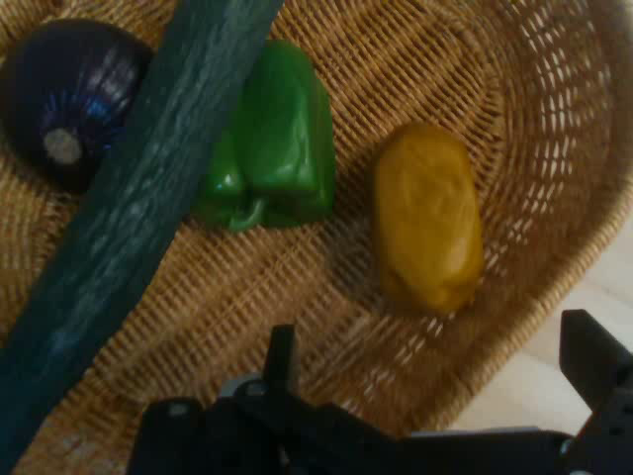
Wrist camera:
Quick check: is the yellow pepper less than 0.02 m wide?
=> No.
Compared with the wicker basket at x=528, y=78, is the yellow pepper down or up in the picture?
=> Down.
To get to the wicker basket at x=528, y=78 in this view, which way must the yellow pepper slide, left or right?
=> Right.
